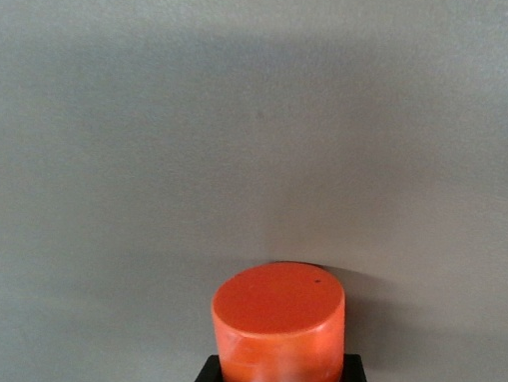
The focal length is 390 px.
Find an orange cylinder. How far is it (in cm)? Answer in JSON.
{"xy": [278, 312], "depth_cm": 12.2}
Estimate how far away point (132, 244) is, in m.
0.161
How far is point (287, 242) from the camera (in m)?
0.147
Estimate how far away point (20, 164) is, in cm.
15.5
